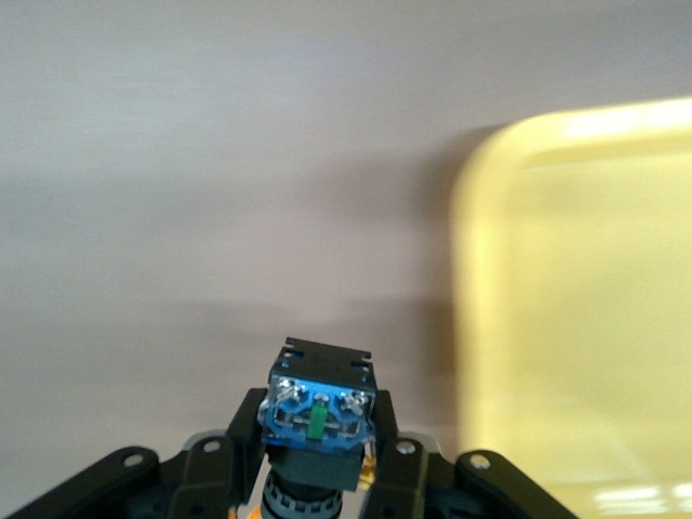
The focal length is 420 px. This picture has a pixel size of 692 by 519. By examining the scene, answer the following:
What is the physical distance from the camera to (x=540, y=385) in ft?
0.781

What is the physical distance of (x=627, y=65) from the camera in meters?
0.192

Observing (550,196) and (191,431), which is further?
(191,431)

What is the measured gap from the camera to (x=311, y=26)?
0.194 metres

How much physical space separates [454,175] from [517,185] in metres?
0.031

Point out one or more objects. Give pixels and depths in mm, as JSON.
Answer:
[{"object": "tray", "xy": [562, 324], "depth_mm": 228}]

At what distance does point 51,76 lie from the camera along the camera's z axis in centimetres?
20.4

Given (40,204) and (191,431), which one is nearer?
(40,204)

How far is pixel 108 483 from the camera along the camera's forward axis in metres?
0.100

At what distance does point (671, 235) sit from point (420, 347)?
142 mm

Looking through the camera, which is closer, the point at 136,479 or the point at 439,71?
the point at 136,479

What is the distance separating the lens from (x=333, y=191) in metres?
0.213

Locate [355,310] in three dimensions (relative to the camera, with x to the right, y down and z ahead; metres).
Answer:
(0.004, 0.027, 0.230)

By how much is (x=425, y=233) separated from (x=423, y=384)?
89mm

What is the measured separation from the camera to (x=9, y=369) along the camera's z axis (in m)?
0.249

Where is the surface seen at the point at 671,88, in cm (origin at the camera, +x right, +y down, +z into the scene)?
(15.1, -8.1, 19.4)

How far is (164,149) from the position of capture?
21.1 centimetres

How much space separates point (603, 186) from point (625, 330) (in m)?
0.082
